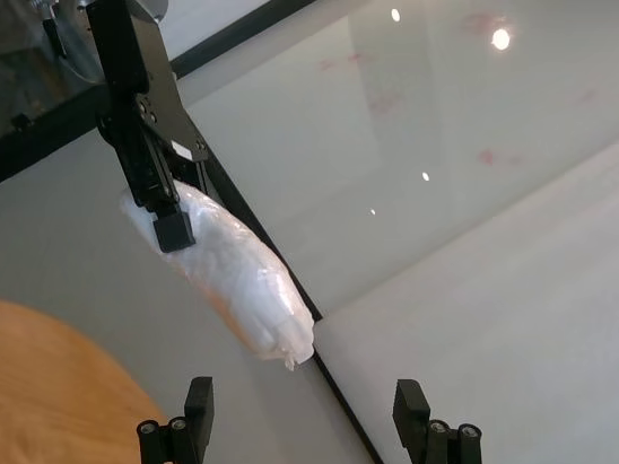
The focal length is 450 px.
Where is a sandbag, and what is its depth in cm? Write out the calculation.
Location: (243, 277)
Edge pixels: (201, 289), (257, 236)
Size in the image = sqrt((257 - 201)**2 + (289 - 236)**2) = 77 px
Real size ~ 4.2 cm
Distance from the camera = focal length * real size / size in the image = 450 * 4.2 / 77 = 24.5 cm
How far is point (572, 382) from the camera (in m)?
0.61
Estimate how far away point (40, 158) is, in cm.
218.8
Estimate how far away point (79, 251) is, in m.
1.45
